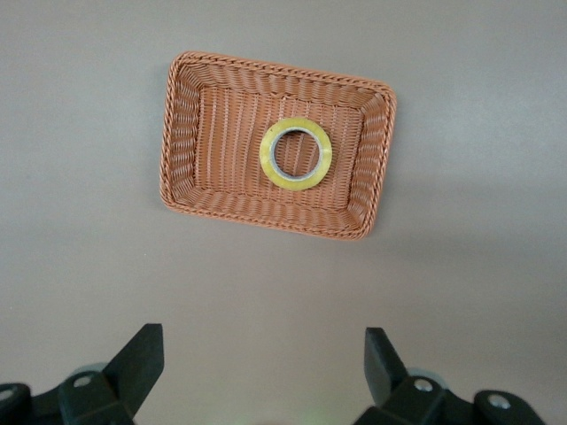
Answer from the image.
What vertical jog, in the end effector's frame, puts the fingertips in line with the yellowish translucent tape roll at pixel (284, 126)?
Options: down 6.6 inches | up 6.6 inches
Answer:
up 6.6 inches
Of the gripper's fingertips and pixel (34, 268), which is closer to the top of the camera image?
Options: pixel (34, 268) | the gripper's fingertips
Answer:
pixel (34, 268)
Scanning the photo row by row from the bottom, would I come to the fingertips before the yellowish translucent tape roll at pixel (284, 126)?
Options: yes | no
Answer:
yes
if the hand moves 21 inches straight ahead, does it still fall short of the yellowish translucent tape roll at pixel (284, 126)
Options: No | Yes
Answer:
No
